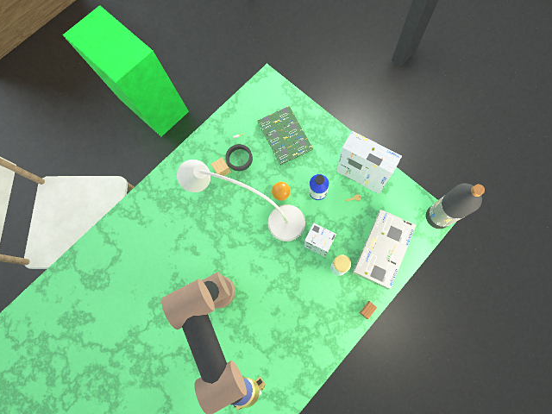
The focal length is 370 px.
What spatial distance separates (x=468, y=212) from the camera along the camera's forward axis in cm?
102.4

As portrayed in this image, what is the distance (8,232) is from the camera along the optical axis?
228.5cm

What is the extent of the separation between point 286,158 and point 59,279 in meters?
0.873

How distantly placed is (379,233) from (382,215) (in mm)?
63

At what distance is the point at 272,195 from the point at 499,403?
65.38 inches

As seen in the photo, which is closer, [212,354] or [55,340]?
[212,354]

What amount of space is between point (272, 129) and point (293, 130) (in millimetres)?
77

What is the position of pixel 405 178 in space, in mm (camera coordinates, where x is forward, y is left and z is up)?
(1302, -465, 101)

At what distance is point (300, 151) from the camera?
1348 mm

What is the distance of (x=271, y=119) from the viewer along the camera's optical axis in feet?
4.560

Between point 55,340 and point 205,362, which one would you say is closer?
point 205,362

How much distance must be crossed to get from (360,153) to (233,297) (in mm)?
614

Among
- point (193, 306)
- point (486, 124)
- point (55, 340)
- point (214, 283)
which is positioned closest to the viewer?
point (193, 306)

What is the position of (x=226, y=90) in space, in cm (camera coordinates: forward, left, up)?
(243.3, 31.9, 75.8)

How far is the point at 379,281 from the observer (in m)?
1.171

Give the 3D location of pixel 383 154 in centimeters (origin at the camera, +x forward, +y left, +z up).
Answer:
(110.7, -32.6, 15.9)

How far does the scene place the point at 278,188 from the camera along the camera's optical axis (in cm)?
126.5

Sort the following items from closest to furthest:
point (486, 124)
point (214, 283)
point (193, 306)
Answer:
1. point (193, 306)
2. point (214, 283)
3. point (486, 124)

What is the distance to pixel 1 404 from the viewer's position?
121.1 cm

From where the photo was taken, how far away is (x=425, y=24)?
214.2 cm

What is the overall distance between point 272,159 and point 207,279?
0.493 metres

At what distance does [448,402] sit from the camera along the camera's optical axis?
186.7 cm
